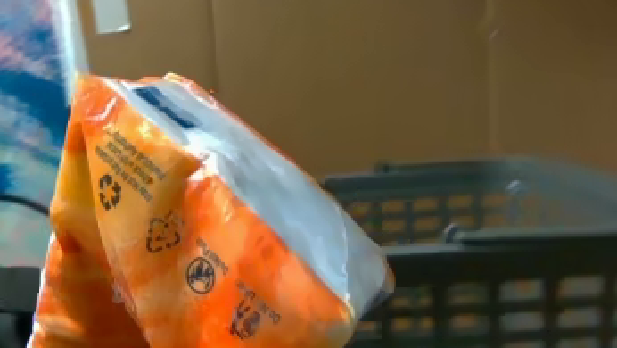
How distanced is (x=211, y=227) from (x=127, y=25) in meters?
0.825

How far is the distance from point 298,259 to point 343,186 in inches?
21.66

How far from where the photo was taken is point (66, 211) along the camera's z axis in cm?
9.5

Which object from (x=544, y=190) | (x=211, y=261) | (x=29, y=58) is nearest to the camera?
(x=211, y=261)

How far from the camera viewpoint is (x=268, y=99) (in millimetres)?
866

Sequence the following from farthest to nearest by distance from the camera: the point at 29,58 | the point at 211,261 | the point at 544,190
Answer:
the point at 29,58 > the point at 544,190 > the point at 211,261

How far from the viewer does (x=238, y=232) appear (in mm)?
70

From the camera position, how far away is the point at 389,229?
634mm

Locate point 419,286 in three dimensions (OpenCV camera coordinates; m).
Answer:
(0.070, 0.073, 0.393)

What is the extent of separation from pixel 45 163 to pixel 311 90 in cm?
42.3

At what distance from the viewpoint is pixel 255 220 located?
0.230ft

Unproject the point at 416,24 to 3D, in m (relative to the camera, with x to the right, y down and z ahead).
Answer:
(0.148, -0.213, 0.865)

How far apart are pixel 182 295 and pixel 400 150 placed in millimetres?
842

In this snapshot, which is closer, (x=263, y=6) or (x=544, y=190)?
(x=544, y=190)

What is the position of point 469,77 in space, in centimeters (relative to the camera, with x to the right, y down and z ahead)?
(22.6, -13.8, 88.8)

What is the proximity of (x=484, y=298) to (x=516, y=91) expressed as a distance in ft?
1.854

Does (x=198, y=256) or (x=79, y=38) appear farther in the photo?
(x=79, y=38)

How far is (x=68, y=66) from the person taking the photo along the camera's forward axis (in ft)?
2.709

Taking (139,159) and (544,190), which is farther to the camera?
(544,190)

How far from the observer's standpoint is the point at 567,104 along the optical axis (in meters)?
0.909

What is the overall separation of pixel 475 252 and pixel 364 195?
241 millimetres

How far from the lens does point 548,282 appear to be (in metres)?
0.401

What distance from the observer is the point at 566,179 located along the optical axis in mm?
590
